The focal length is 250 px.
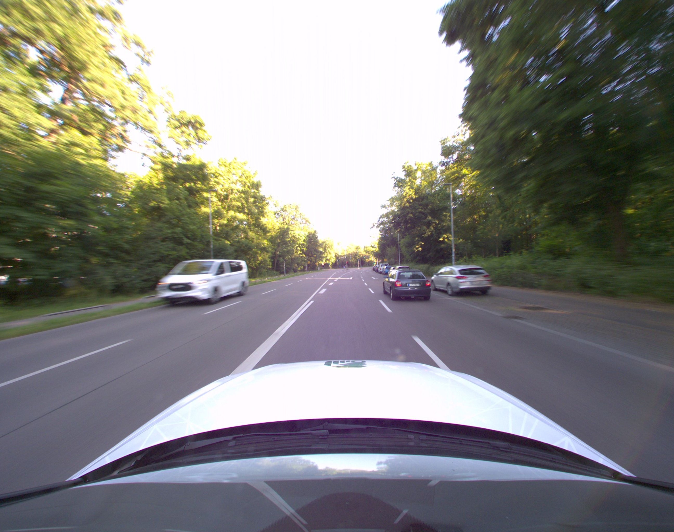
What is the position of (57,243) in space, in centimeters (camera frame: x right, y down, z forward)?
(-1183, -88, 1048)

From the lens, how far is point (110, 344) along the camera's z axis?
5.06 meters

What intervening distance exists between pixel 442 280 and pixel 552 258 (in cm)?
701

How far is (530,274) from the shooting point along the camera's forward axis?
13531 millimetres

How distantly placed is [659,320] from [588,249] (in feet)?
25.8

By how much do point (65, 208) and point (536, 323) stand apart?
58.9 feet

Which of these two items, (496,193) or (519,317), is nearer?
(519,317)

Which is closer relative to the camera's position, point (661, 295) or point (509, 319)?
point (509, 319)

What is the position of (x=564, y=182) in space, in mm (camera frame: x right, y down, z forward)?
(6724, -2451, 7620)

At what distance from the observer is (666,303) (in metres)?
7.57

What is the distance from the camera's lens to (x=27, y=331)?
6.22m

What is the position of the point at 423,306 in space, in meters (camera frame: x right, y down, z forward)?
(3.03, 1.54, 9.33)

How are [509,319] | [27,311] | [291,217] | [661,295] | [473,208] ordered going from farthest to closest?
[291,217] > [473,208] > [27,311] > [661,295] > [509,319]

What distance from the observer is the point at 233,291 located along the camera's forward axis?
494 inches

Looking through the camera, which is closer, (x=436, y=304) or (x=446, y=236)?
(x=436, y=304)

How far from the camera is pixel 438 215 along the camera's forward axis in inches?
1169

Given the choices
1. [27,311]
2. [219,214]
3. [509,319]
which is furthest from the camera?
[219,214]

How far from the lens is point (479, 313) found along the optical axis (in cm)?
787

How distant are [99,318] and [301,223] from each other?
211 feet

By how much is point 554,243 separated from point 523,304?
8697 mm

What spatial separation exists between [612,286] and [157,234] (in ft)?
73.2

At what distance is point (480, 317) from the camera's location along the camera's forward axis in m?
7.20

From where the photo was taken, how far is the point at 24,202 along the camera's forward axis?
9904 mm
